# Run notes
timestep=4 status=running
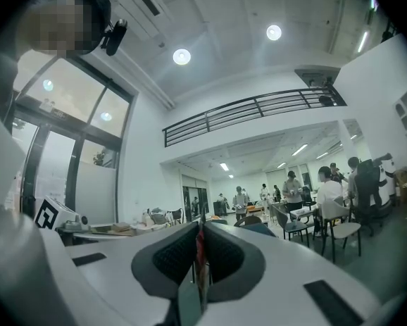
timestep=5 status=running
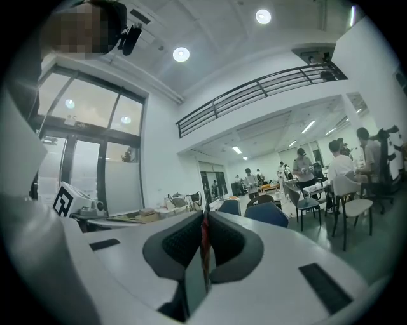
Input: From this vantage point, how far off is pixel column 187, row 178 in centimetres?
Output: 369 centimeters
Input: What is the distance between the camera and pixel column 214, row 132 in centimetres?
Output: 278 centimeters
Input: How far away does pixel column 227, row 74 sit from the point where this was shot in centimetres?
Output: 296 centimeters
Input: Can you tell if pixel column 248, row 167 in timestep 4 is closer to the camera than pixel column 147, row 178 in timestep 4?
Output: no
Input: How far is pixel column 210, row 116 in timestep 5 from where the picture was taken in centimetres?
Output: 299 centimeters
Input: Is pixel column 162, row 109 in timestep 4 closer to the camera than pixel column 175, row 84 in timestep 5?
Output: no
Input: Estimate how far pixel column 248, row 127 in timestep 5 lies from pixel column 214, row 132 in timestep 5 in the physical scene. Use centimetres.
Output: 128 centimeters
